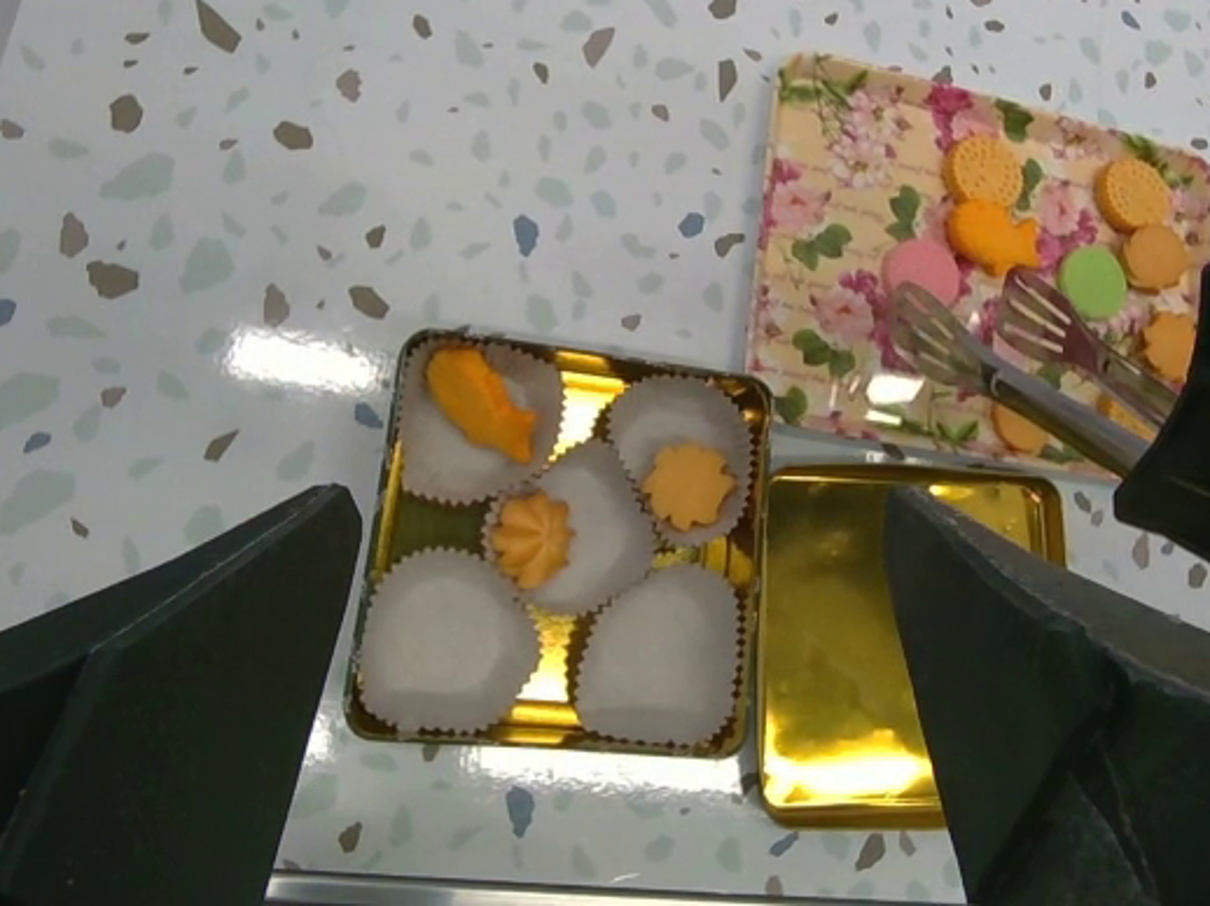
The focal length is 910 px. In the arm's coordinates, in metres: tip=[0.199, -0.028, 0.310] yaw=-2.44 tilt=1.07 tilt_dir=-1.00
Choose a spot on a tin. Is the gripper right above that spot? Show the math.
Tin: at (571, 353)
Where the gripper would land: (506, 533)
Error right in the image ≈ 0.026 m
Error up in the image ≈ 0.080 m
Image right, in the arm's axes = (cos(yaw), sin(yaw)) = (cos(-2.44), sin(-2.44)) = (-0.764, -0.645)
Image up, in the arm's axes = (-sin(yaw), cos(yaw)) = (0.645, -0.764)
Move = error right × image right + error up × image up = 0.026 × (-0.764, -0.645) + 0.080 × (0.645, -0.764) = (0.032, -0.078) m
New position = tip + move = (0.199, -0.028) + (0.032, -0.078) = (0.231, -0.106) m
Length of the move = √(0.032² + (-0.078)²) = 0.084 m
Lined up (within 0.02 m)? 0.084 ≥ 0.02, so no
